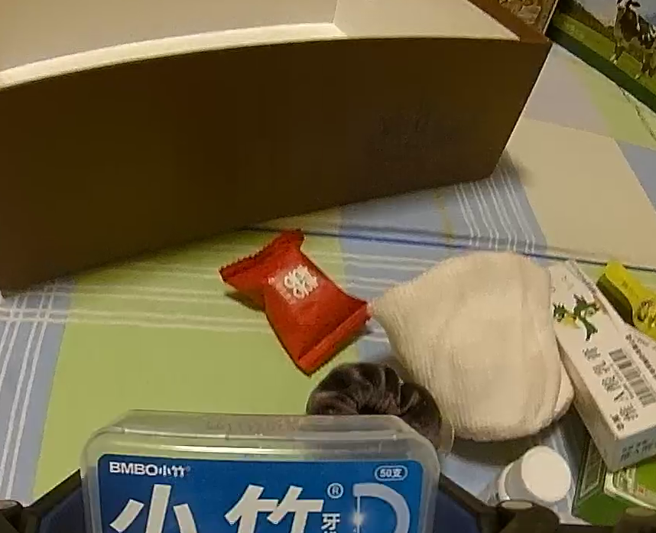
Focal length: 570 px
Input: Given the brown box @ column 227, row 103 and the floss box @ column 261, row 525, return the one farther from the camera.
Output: The brown box.
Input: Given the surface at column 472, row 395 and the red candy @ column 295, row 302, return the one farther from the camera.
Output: The red candy @ column 295, row 302.
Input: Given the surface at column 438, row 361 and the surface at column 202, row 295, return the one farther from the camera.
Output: The surface at column 202, row 295.
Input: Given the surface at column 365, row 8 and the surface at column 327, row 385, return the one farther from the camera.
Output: The surface at column 365, row 8.
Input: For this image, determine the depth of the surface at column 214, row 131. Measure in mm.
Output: ~261 millimetres.
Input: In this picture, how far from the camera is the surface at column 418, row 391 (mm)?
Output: ~232 millimetres.
